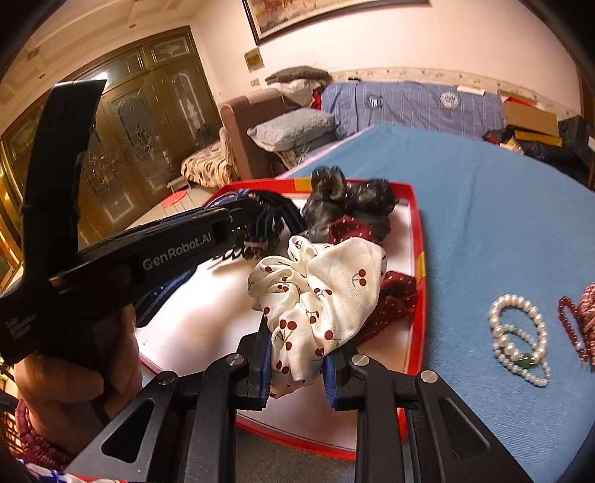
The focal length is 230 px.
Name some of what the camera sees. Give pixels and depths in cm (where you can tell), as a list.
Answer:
- dark red patterned scrunchie (396, 297): 14.1 cm
- dark toothed hair clip (257, 241): 19.6 cm
- pearl bracelets (521, 334)
- cherry-print scrunchie (319, 294): 9.8 cm

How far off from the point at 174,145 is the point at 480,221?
3.764m

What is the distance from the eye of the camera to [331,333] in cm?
8.7

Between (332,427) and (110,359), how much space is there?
130 millimetres

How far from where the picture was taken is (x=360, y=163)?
1.171 feet

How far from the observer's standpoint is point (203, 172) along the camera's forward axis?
2277 mm

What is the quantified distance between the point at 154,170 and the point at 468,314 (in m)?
3.734

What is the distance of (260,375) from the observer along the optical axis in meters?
0.073

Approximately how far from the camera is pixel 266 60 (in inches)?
75.38

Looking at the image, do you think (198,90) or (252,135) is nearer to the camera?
(252,135)

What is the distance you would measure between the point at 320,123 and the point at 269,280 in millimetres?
1745

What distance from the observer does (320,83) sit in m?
1.638

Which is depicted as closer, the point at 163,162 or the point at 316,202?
the point at 316,202

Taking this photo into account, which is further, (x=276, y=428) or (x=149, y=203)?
(x=149, y=203)

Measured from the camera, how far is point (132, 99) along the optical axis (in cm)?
206.4

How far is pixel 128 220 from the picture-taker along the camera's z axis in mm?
2780

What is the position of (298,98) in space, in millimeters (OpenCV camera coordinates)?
(39, -1363, 1634)

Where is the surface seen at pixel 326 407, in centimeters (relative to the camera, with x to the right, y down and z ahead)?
(2.0, 9.2, 11.6)
